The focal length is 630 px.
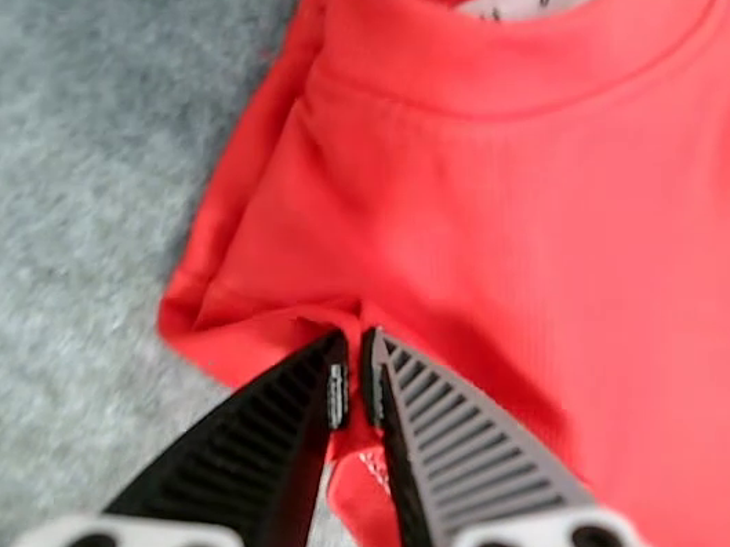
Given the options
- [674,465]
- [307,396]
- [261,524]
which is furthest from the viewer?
[674,465]

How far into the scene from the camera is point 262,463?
9.3 cm

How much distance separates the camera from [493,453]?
92 mm

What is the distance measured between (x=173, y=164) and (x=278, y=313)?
0.039 m

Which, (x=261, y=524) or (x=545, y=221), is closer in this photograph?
(x=261, y=524)

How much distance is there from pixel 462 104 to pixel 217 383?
0.282 ft

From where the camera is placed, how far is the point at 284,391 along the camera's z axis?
0.110 m

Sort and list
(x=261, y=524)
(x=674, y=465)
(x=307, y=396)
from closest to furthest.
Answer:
(x=261, y=524) → (x=307, y=396) → (x=674, y=465)

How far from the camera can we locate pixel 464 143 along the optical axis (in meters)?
0.126

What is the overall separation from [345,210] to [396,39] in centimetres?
3.5

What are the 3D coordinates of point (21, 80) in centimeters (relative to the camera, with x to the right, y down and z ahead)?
(-7.1, -4.0, 12.9)

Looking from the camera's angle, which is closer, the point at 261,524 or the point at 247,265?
the point at 261,524

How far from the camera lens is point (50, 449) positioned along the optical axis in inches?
6.10

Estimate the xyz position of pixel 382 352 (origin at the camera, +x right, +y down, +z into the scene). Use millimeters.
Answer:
(3, 15, 122)

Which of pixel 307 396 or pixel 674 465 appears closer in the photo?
pixel 307 396

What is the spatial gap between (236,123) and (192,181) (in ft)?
0.053

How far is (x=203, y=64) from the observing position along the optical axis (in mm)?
130

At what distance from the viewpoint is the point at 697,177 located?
13.4 cm

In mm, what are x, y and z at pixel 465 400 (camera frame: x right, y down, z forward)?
(17, 21, 105)

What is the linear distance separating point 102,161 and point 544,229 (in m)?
0.096

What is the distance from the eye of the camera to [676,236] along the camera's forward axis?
5.41 inches

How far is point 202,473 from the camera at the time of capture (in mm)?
89
